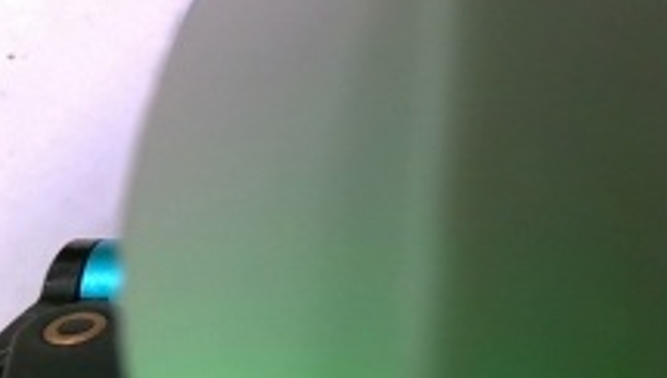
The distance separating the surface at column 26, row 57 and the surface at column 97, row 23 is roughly 1.2 inches.
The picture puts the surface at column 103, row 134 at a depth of 10.0 inches.
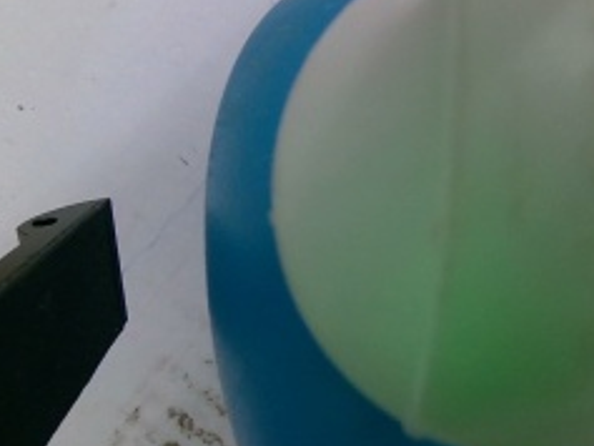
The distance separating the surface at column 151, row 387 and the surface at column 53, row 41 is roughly 5.8 inches.
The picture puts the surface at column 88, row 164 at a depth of 8.9 inches.
